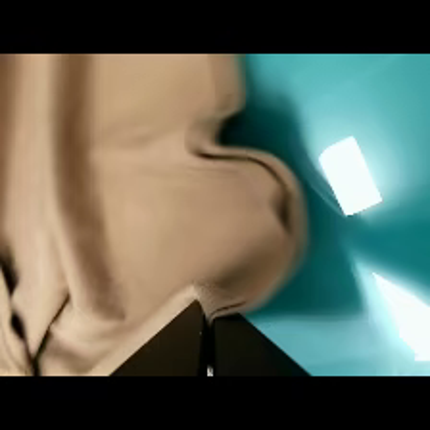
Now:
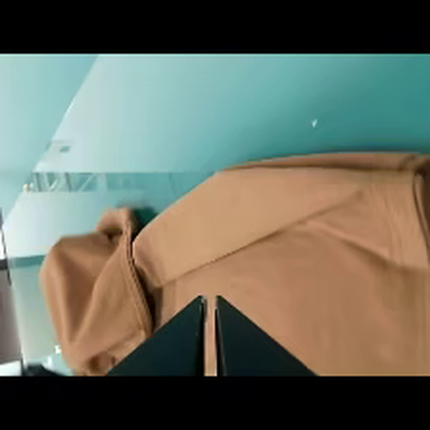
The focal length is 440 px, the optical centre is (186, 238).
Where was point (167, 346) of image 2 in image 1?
on the gripper
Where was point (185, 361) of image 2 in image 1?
on the gripper
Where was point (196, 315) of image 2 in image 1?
on the gripper
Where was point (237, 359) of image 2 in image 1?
on the gripper
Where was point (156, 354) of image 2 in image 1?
on the gripper
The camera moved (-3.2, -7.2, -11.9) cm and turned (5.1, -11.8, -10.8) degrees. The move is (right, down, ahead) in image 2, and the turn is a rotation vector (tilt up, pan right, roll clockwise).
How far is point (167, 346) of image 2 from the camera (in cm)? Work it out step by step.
In image 1: it moves with the camera, so can't triangulate
Depth by eye ≈ 12.0 cm
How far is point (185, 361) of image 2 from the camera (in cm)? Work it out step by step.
In image 1: it moves with the camera, so can't triangulate
Depth by eye ≈ 11.4 cm
